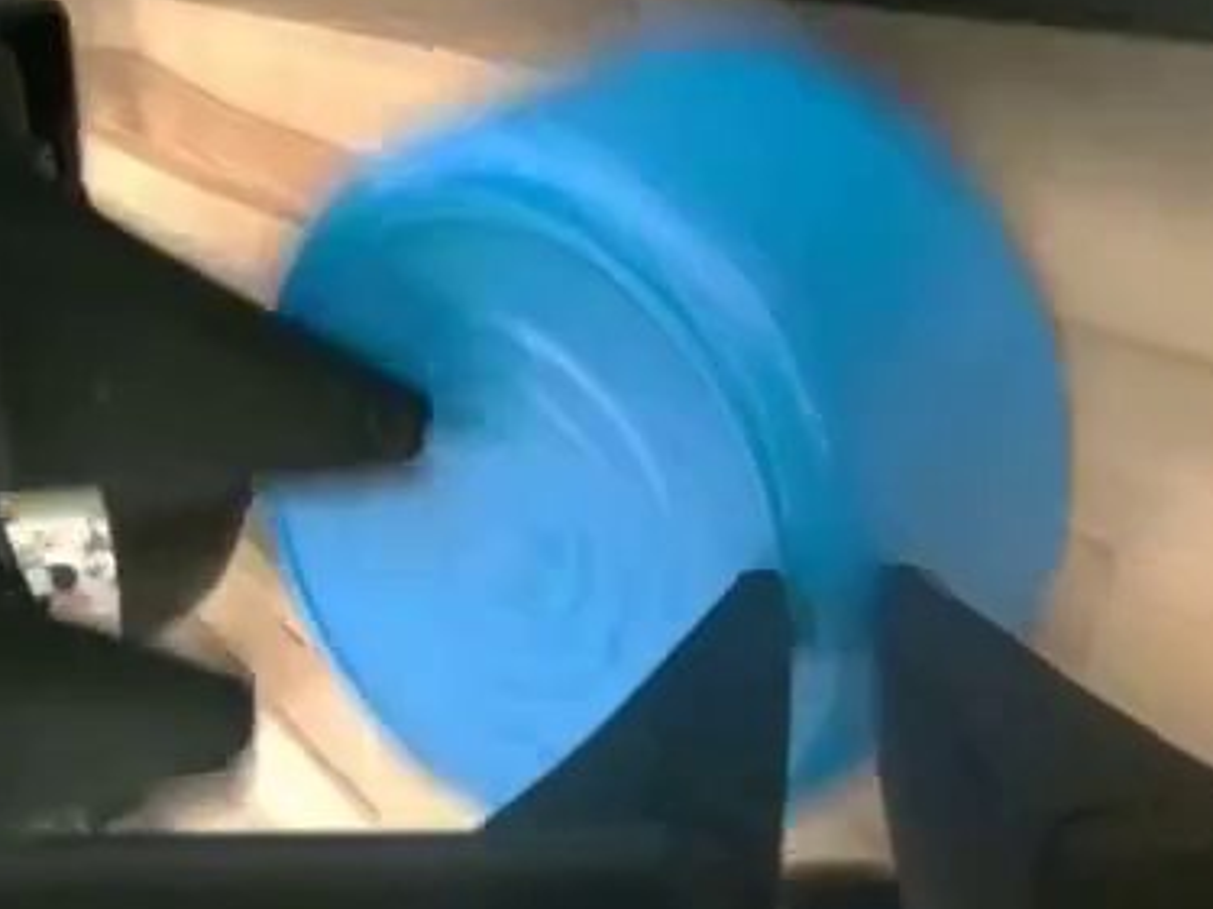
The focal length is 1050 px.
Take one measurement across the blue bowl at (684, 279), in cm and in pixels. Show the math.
Physical size ~ 11.2 cm
Edges: (301, 599), (1030, 288)
Size in pixels = sqrt((1030 - 301)**2 + (599 - 288)**2) = 793 px
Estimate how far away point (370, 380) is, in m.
0.124
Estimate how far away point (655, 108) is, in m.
0.118
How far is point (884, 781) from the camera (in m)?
0.097
